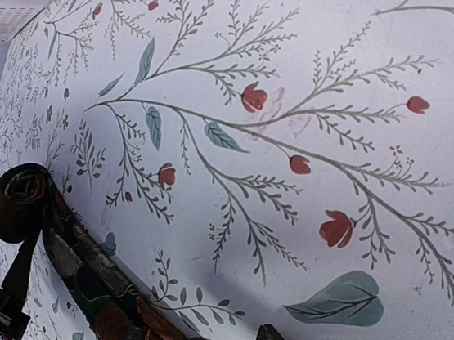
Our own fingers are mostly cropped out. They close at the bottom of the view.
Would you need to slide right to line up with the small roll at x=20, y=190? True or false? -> False
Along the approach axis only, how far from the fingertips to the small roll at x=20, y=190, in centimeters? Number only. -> 11.5
